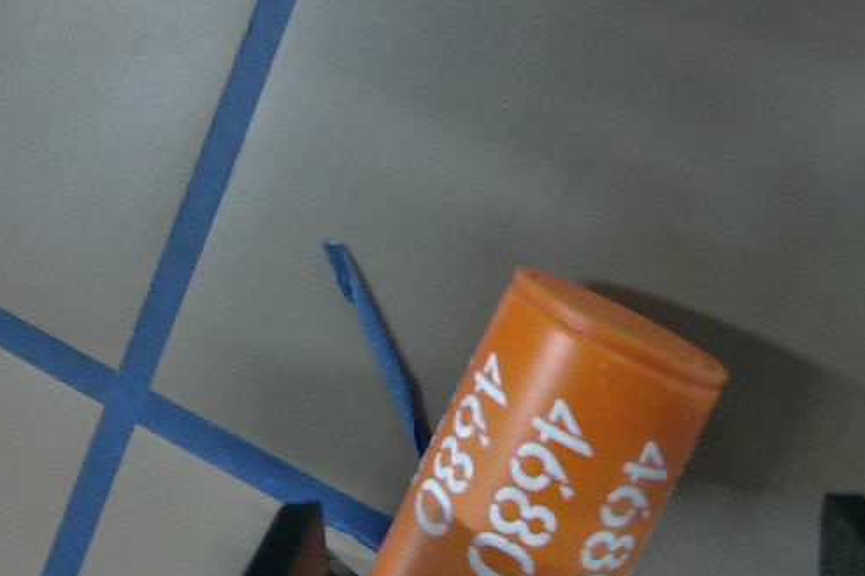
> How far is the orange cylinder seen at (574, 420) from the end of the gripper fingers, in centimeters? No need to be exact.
The Euclidean distance from the gripper fingertips to the orange cylinder seen at (574, 420) is 3 cm.
